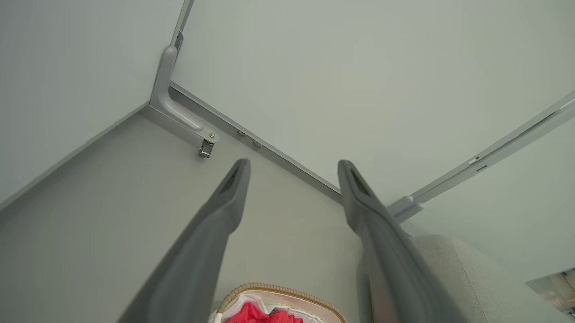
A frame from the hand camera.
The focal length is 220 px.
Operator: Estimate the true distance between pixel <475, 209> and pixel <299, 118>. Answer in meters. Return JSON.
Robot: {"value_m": 0.838}
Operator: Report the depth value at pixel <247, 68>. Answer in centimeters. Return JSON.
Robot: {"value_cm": 70.1}
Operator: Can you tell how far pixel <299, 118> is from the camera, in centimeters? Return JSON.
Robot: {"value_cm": 77.7}
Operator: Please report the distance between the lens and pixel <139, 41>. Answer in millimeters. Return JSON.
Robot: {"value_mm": 448}
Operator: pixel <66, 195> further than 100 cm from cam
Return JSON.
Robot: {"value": false}
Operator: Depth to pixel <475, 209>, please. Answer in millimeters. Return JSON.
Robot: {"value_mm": 898}
